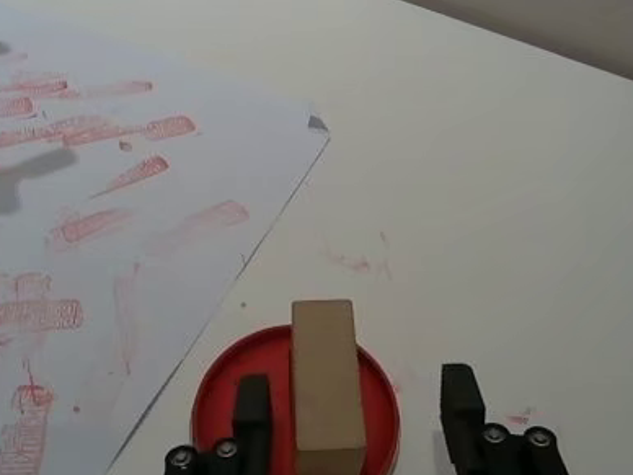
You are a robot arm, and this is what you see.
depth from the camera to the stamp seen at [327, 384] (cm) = 17.7
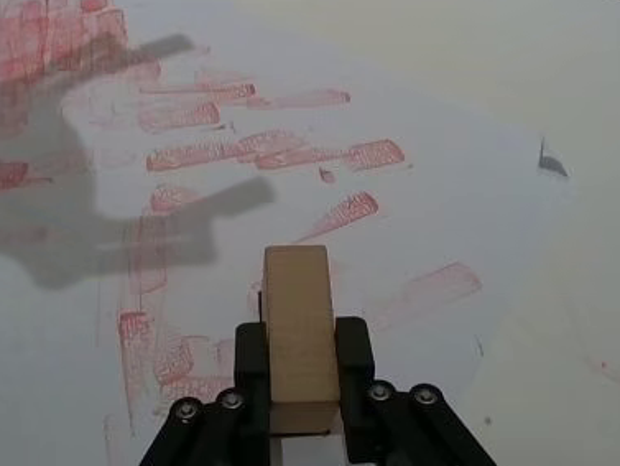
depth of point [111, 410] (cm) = 19.5
